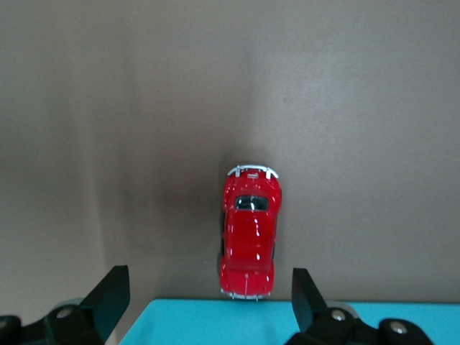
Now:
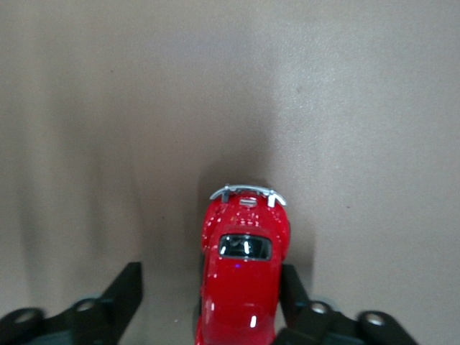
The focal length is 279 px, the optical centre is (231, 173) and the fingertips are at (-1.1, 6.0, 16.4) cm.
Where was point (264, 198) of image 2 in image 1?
[263, 172]
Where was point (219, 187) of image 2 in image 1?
[233, 166]
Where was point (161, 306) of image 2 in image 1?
[194, 252]
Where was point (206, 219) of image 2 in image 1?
[225, 189]
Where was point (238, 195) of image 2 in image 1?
[246, 172]
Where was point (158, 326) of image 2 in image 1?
[193, 267]
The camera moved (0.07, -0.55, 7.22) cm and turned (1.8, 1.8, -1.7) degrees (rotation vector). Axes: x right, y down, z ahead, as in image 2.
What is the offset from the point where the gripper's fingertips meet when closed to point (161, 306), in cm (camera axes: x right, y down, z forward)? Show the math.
In image 1: (194, 252)
Lens distortion: small
Corrected for the turn = (194, 252) rotated by (-1.8, -1.8, 1.7) degrees = (182, 261)
Parallax in y = 261 - 306 = -45 px
Pixels from centre = 261 - 173 = 88 px
Depth = (focal length × move down - pixels from centre × move ahead) / parallax = (279 × (-0.55) - 88 × 7.22) / (-45) = (-153.45 - 635.36) / (-45) = -788.81 / (-45) = 17.5 cm
Right of the camera = (x - centre x) × depth / focal length = (161 - 231) × 17.5 / 279 = -4.4 cm
Down from the camera = (y - centre y) × depth / focal length = (306 - 173) × 17.5 / 279 = 8.3 cm
Offset = (right, down, depth) - fingertips = (-4.4, 8.3, 17.5) - (-1.1, 6.0, 16.4) = (-3.3, 2.3, 1.1) cm
Between the fingers? no
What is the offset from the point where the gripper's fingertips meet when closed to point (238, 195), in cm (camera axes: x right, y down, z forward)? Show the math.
In image 1: (246, 172)
Lens distortion: small
Corrected for the turn = (246, 172) rotated by (-1.8, -1.8, 1.7) degrees = (237, 181)
Parallax in y = 181 - 195 = -14 px
Pixels from centre = 181 - 173 = 8 px
Depth = (focal length × move down - pixels from centre × move ahead) / parallax = (279 × (-0.55) - 8 × 7.22) / (-14) = (-153.45 - 57.76) / (-14) = -211.21 / (-14) = 15.1 cm
Right of the camera = (x - centre x) × depth / focal length = (238 - 231) × 15.1 / 279 = 0.4 cm
Down from the camera = (y - centre y) × depth / focal length = (195 - 173) × 15.1 / 279 = 1.2 cm
Offset = (right, down, depth) - fingertips = (0.4, 1.2, 15.1) - (-1.1, 6.0, 16.4) = (1.5, -4.8, -1.3) cm
Between the fingers? no
